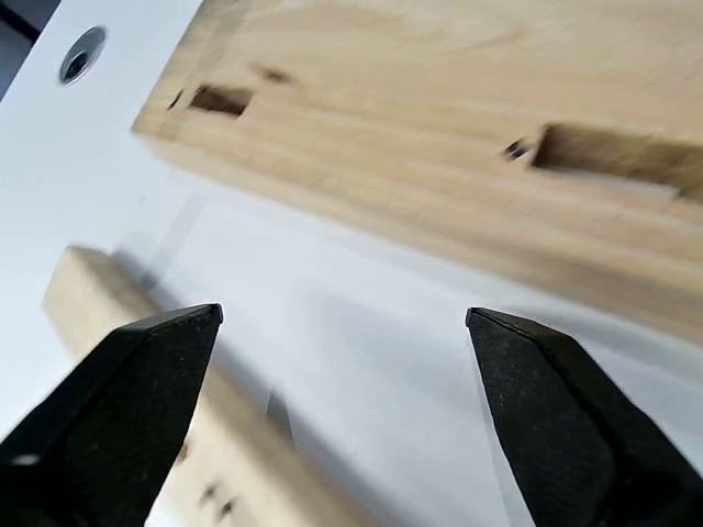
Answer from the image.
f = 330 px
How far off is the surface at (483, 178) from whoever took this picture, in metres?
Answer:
Maybe 0.093m.
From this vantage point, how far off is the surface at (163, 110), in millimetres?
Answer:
Somewhere near 157mm.
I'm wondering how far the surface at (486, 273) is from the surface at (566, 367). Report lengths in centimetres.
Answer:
About 5.0cm.
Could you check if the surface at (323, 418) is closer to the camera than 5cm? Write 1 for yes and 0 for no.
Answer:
0
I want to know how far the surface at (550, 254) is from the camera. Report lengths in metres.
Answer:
Roughly 0.084m.
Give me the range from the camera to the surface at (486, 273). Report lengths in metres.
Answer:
I'd estimate 0.107m.
